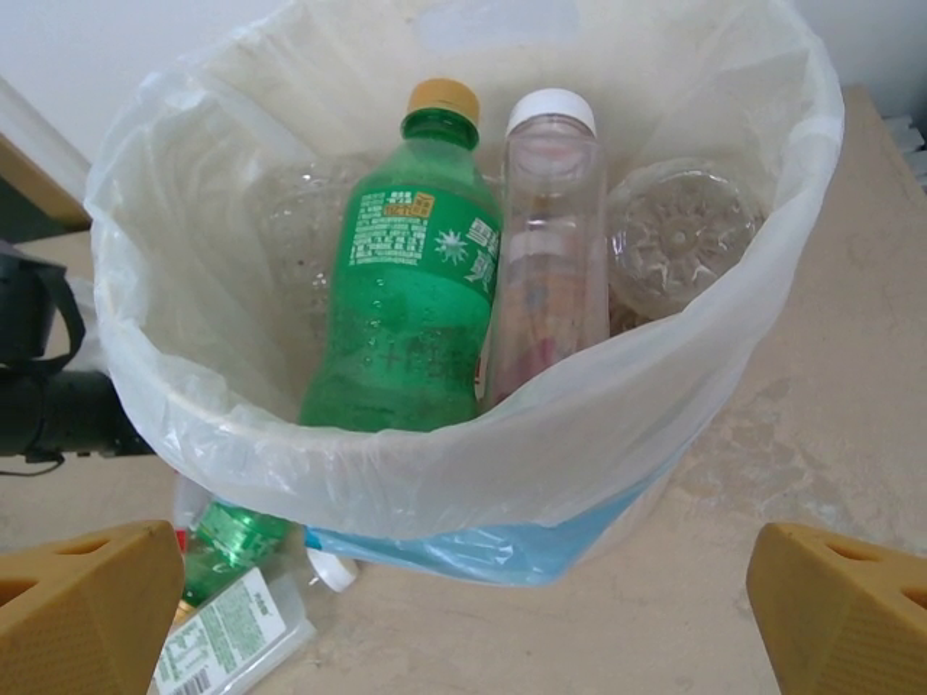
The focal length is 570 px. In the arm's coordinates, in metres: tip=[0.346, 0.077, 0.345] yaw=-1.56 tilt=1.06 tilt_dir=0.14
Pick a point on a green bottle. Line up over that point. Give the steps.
Green bottle: at (399, 288)
Where the gripper would land: (584, 671)
Offset right in the picture ≈ -0.032 m
Offset up in the picture ≈ 0.095 m
Picture right, in the arm's axes = (cos(yaw), sin(yaw)) = (cos(-1.56), sin(-1.56)) = (0.011, -1.000)
Picture up, in the arm's axes = (-sin(yaw), cos(yaw)) = (1.000, 0.011)
Move = offset right * picture right + offset up * picture up = -0.032 * (0.011, -1.000) + 0.095 * (1.000, 0.011) = (0.095, 0.033) m
Target = tip + move = (0.346, 0.077) + (0.095, 0.033) = (0.441, 0.110) m
Length of the move = sqrt(0.095^2 + 0.033^2) = 0.101 m
Lined up before moving (within 0.02 m)? 0.101 >= 0.02, so no
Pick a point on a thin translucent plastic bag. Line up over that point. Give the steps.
Thin translucent plastic bag: at (477, 462)
Where the gripper would land: (584, 671)
Offset right in the picture ≈ -0.005 m
Offset up in the picture ≈ 0.030 m
Picture right, in the arm's axes = (cos(yaw), sin(yaw)) = (cos(-1.56), sin(-1.56)) = (0.011, -1.000)
Picture up, in the arm's axes = (-sin(yaw), cos(yaw)) = (1.000, 0.011)
Move = offset right * picture right + offset up * picture up = -0.005 * (0.011, -1.000) + 0.030 * (1.000, 0.011) = (0.030, 0.005) m
Target = tip + move = (0.346, 0.077) + (0.030, 0.005) = (0.376, 0.082) m
Length of the move = sqrt(0.030^2 + 0.005^2) = 0.030 m
Lined up before moving (within 0.02 m)? 0.030 >= 0.02, so no
